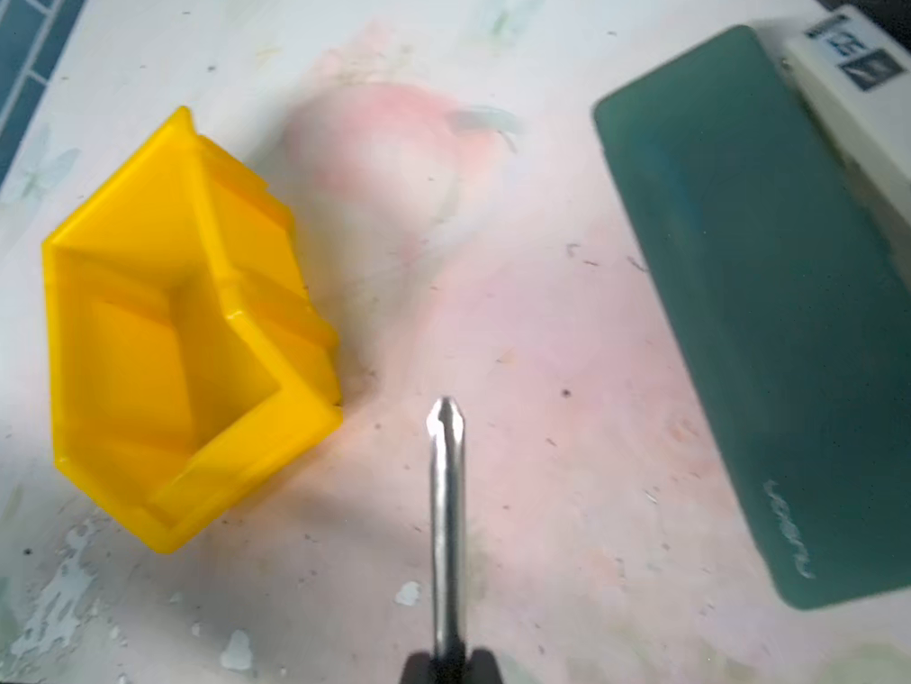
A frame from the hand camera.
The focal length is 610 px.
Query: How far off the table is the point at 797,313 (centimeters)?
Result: 2.6 cm
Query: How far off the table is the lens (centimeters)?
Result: 24.8 cm
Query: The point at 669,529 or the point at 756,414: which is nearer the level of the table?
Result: the point at 669,529
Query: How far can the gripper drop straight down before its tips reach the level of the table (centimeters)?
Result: 15.5 cm
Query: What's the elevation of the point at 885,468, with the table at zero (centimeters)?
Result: 2.8 cm
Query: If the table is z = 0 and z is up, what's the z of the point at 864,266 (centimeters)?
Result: 2.7 cm
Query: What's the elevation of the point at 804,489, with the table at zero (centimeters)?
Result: 2.8 cm
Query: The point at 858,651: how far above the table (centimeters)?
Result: 0.0 cm
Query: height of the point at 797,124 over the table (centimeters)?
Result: 2.6 cm
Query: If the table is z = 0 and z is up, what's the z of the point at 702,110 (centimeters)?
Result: 2.6 cm
